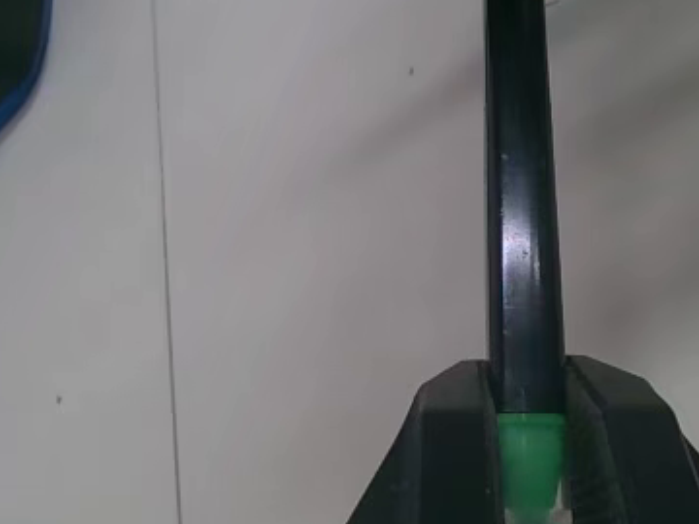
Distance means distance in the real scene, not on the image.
Q1. Distance of point (690, 119) relative to point (645, 66)?
A1. 2.1 cm

Q2. Where in the image can you see the black marker? It may not be in the frame, in which case answer "n/a".
A2. (515, 146)

Q3. depth of point (197, 493)
A3. 24.4 cm

